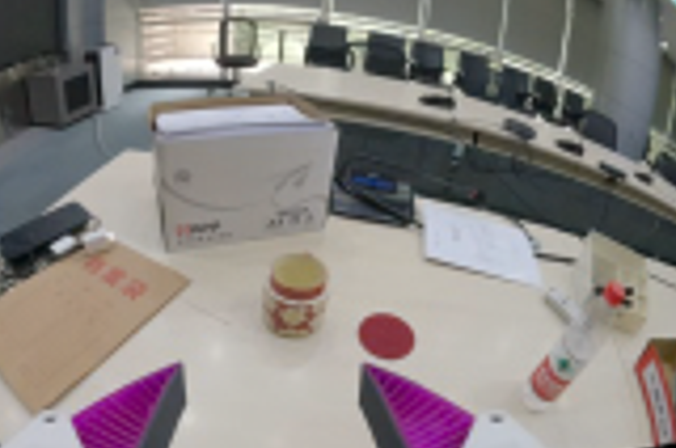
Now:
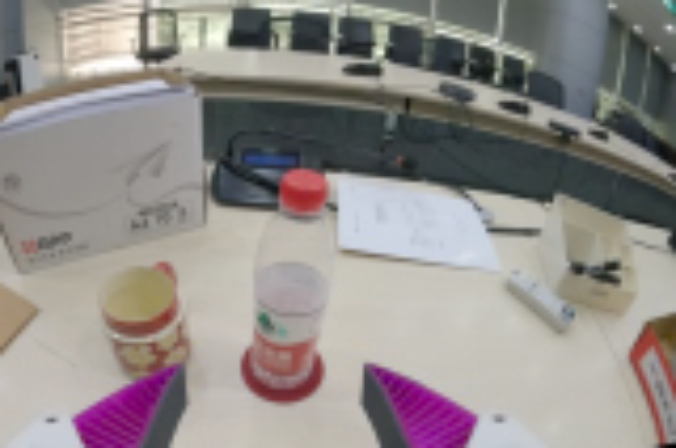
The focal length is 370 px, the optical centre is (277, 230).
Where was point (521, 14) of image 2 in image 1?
[582, 49]
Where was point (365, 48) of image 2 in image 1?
[436, 73]
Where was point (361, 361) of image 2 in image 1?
[439, 337]
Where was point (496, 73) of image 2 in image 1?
[556, 108]
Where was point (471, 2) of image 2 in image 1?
[536, 34]
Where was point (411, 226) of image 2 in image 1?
[478, 246]
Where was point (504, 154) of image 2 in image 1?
[558, 189]
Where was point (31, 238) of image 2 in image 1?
[187, 223]
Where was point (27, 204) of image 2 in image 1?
[191, 196]
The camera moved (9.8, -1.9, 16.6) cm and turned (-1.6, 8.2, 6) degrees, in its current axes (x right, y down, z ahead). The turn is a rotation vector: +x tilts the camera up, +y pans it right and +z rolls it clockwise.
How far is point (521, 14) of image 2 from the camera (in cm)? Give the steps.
In image 1: (582, 49)
Lens distortion: too large to triangulate
Estimated depth ~ 425.8 cm
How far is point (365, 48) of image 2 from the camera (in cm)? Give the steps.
In image 1: (436, 73)
Lens distortion: too large to triangulate
Estimated depth ~ 433.4 cm
